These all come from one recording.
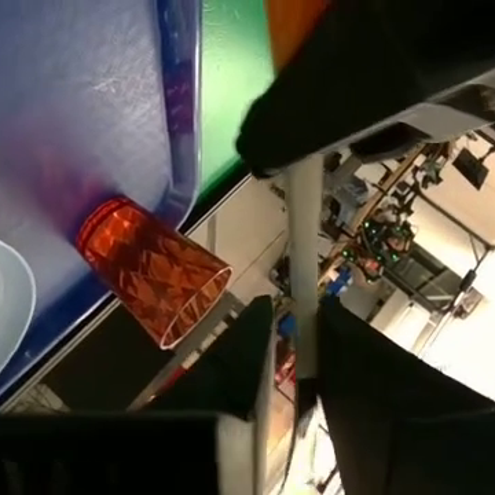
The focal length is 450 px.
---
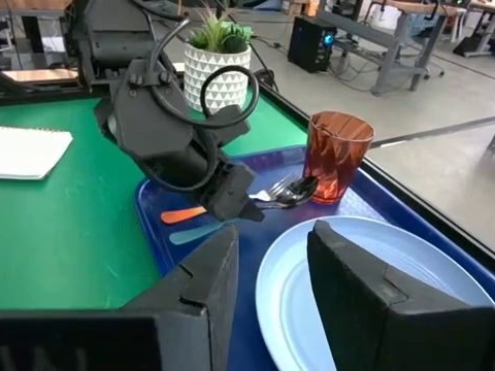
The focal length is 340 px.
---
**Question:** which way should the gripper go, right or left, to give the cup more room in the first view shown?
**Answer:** Right.

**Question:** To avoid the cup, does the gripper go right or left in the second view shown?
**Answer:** Left.

